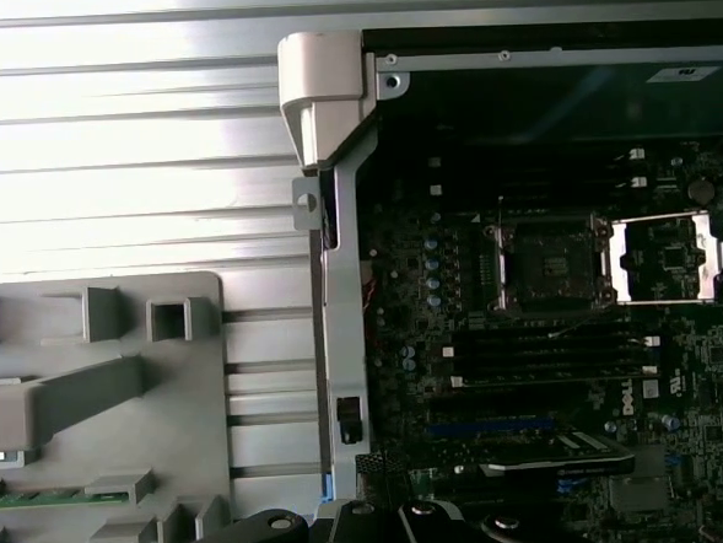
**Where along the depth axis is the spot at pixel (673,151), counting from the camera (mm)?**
370 mm

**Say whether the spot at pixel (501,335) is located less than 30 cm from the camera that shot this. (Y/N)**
N

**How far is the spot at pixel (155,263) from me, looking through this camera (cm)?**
37 cm

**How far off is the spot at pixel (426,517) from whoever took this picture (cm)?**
11 cm

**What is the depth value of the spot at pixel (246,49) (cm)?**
38 cm

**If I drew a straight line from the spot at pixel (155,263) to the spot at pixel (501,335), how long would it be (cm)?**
27 cm

